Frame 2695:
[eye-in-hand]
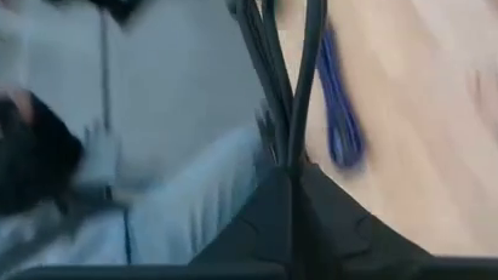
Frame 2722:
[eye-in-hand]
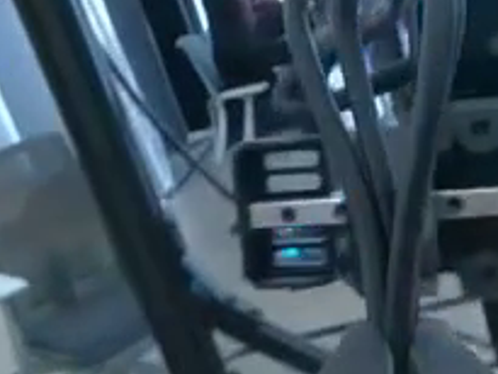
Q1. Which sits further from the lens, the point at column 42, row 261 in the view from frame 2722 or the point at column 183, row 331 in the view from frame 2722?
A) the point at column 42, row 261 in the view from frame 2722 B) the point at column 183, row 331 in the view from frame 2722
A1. A)

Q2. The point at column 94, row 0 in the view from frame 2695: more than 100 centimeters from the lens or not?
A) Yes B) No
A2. B)

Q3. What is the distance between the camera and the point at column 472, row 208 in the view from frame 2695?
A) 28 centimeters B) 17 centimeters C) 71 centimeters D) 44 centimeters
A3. A)

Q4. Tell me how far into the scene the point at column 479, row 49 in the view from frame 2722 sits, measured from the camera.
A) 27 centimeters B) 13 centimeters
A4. A)

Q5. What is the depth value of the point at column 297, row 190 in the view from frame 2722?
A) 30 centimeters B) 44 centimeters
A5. A)

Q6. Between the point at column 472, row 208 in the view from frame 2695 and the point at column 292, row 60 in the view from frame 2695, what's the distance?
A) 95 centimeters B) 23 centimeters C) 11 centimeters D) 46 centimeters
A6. B)

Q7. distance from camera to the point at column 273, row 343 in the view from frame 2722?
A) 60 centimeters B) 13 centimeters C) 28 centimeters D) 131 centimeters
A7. A)

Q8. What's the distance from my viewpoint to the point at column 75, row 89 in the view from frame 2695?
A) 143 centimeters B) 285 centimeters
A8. B)

